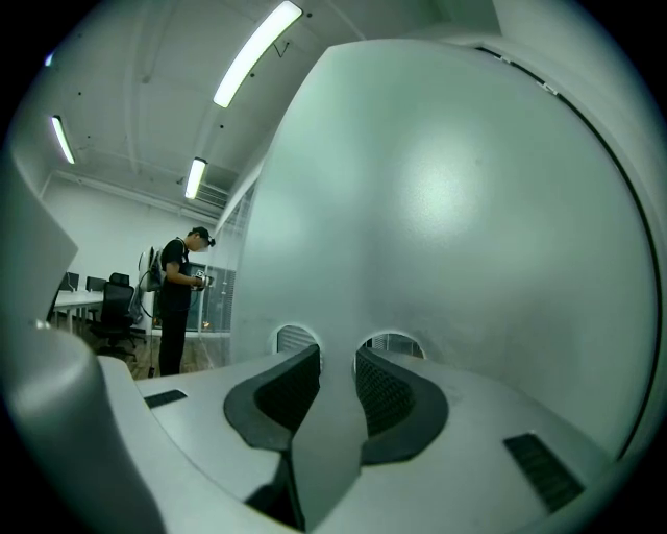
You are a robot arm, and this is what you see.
In terms of depth, which comes first from the camera: the spot at (223, 289) or the spot at (204, 193)?
=> The spot at (223, 289)
How far back from the lens is the spot at (205, 200)? I need it in feet.
=> 9.6 feet
Find the distance between the spot at (213, 197) and the camera. I need it in feet.
=> 9.7 feet
Tell me how far it is between the spot at (220, 349) and the spot at (207, 207). I need it in feet.
=> 11.1 feet
Estimate how far from the lens the spot at (220, 349) is. I need it in feet.
=> 4.5 feet
